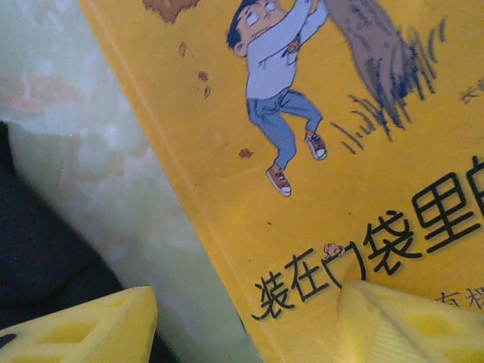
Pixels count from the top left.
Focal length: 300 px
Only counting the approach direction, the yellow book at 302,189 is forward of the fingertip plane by 2.2 cm.
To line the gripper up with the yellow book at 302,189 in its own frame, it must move 2.7 cm up.
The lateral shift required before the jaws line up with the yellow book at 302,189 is 1.8 cm right.
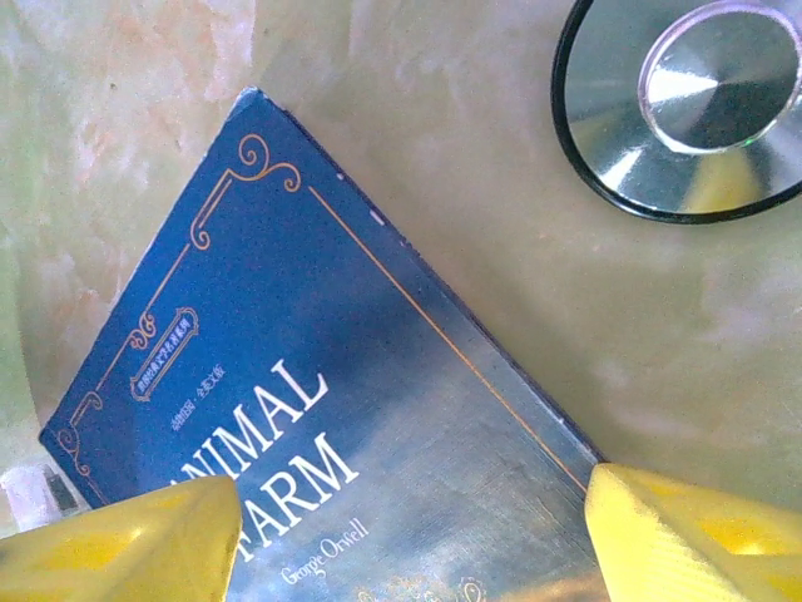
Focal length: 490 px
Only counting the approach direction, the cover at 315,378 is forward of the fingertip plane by 2.3 cm.
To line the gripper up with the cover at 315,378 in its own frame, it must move 1.1 cm up.
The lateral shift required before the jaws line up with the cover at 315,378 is 2.2 cm left.
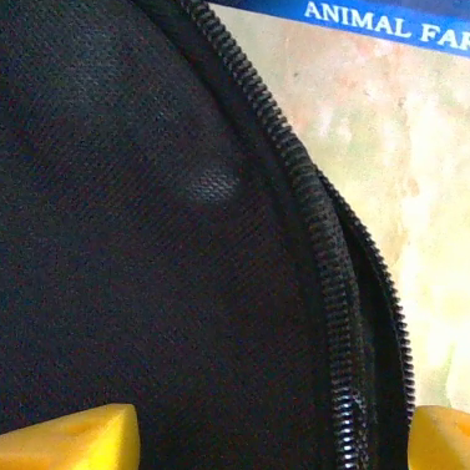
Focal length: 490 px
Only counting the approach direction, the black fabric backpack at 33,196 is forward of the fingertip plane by 4.5 cm.
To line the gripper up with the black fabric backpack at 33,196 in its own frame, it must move 2.3 cm up.
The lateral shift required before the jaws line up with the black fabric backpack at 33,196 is 6.2 cm left.
